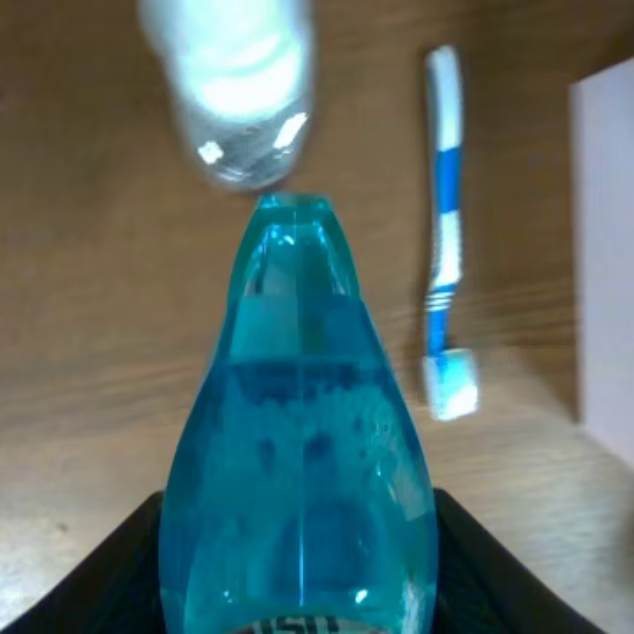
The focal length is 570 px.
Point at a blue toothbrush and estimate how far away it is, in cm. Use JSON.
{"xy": [449, 363], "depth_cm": 30.8}
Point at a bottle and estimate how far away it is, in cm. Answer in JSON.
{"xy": [235, 44], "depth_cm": 28.6}
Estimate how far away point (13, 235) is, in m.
0.30
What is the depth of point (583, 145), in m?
0.30
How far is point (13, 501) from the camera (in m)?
0.33
